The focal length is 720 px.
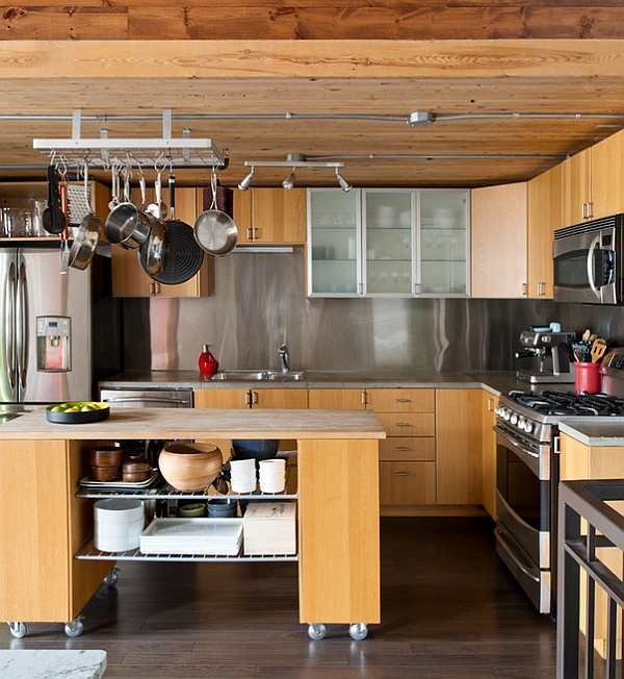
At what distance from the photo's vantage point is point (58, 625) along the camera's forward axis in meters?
3.18

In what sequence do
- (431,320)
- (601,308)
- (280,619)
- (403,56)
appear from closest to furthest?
(403,56), (280,619), (601,308), (431,320)

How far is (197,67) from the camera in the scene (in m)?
2.78

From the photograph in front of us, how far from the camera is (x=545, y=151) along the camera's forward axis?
416 centimetres

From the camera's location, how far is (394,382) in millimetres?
4836

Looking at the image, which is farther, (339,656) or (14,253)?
(14,253)

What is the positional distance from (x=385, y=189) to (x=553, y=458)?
8.30 ft

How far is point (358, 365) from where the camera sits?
5539 millimetres

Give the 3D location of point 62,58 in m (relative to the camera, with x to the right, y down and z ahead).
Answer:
(-0.98, -1.10, 2.82)

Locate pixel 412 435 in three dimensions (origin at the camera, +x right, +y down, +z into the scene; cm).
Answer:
(68, 65, 483)

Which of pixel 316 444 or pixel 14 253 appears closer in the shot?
pixel 316 444

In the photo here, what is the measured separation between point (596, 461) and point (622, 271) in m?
0.98

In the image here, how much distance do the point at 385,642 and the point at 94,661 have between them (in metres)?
2.17

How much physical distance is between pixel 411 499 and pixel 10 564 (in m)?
2.66

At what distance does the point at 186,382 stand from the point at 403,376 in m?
1.51

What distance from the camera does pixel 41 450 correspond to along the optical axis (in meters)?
3.06

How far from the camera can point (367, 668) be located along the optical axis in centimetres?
283

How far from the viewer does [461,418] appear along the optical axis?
15.8 ft

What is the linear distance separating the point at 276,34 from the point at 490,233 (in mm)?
2520

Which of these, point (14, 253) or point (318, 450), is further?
point (14, 253)

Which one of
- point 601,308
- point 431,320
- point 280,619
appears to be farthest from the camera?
point 431,320

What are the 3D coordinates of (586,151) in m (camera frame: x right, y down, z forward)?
(1.41, -0.97, 3.69)

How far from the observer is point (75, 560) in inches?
122
